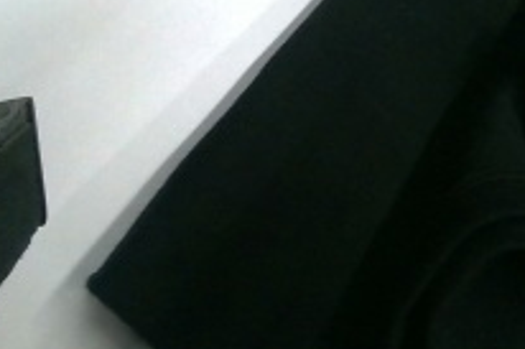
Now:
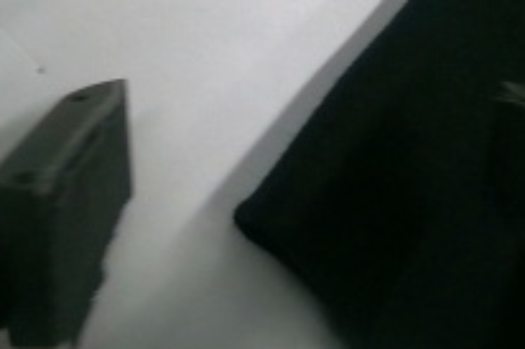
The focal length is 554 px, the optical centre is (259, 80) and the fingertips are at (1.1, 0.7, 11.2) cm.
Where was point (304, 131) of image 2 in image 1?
[148, 208]
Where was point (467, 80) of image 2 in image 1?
[308, 143]
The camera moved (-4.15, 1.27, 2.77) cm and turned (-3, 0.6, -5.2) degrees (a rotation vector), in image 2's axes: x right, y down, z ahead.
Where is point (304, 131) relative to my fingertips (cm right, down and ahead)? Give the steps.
Same point in image 1: (148, 208)
Lens distortion: small
Without the rotation = (148, 208) rotated by (3, -0.6, 5.2) degrees = (133, 167)
Parallax in x = 133 - 304 = -171 px
Pixels from centre = 133 - 259 = -126 px
Depth = (focal length * move right - pixels from centre * move ahead) / parallax = (554 * (-4.15) - (-126) * 2.77) / (-171) = (-2299.1 - (-349.02)) / (-171) = -1950.08 / (-171) = 11.4 cm
Right of the camera = (x - centre x) * depth / focal length = (304 - 259) * 11.4 / 554 = 0.9 cm
Down from the camera = (y - centre y) * depth / focal length = (131 - 80) * 11.4 / 554 = 1.0 cm
From the fingertips = (right, down, depth) - fingertips = (0.9, 1.0, 11.4) - (1.1, 0.7, 11.2) = (-0.2, 0.3, 0.2) cm
Between the fingers? yes
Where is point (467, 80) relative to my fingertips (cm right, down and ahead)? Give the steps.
Same point in image 1: (308, 143)
Lens distortion: small
Without the rotation = (308, 143) rotated by (3, -0.6, 5.2) degrees = (297, 118)
Parallax in x = 297 - 467 = -170 px
Pixels from centre = 297 - 259 = 38 px
Depth = (focal length * move right - pixels from centre * move ahead) / parallax = (554 * (-4.15) - 38 * 2.77) / (-170) = (-2299.1 - 105.26) / (-170) = -2404.36 / (-170) = 14.1 cm
Right of the camera = (x - centre x) * depth / focal length = (467 - 259) * 14.1 / 554 = 5.3 cm
Down from the camera = (y - centre y) * depth / focal length = (80 - 80) * 14.1 / 554 = 0.0 cm
From the fingertips = (right, down, depth) - fingertips = (5.3, 0.0, 14.1) - (1.1, 0.7, 11.2) = (4.2, -0.7, 2.9) cm
Between the fingers? no
